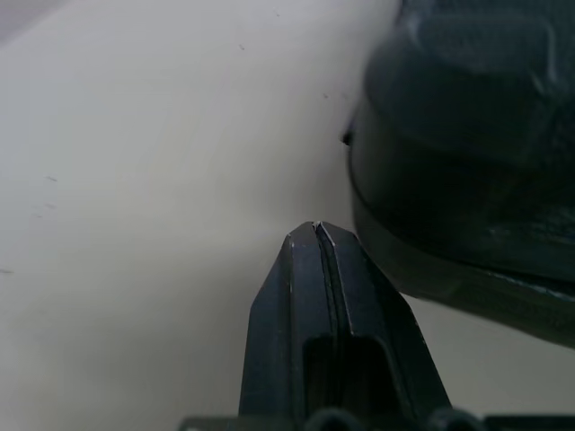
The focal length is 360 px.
camera to the spot at 278,323 distance pls
That's 62 mm.
Check the photo: how much farther is the spot at 554,134 than the spot at 394,347?
Around 34 mm deeper.
How long would a straight line from the spot at 313,284 to the spot at 394,347 be?
About 18 mm apart.
Say how far the spot at 554,134 is from the spot at 515,277.
51 mm
Measure how far the spot at 259,305 and the spot at 263,286 are from each other.
Roughly 5 mm.
